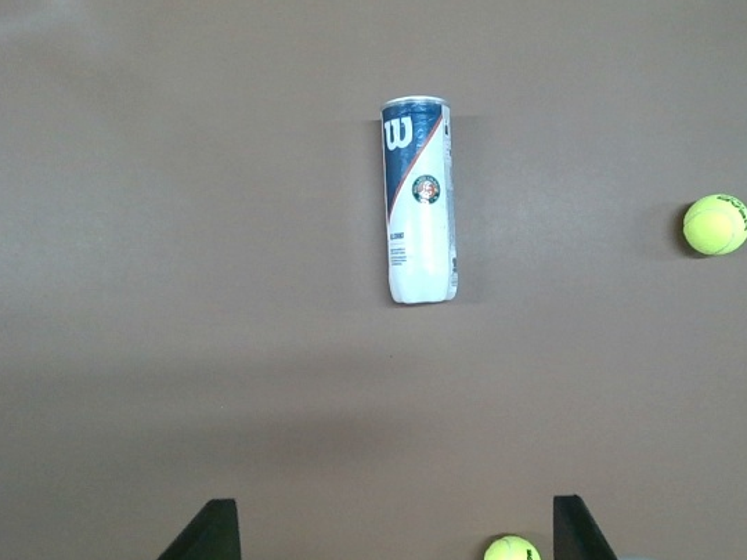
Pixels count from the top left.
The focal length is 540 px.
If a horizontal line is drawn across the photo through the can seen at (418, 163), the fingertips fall below it.
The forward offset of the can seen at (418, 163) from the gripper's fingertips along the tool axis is 40 centimetres.
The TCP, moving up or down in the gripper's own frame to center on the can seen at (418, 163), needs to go 16 centimetres up.
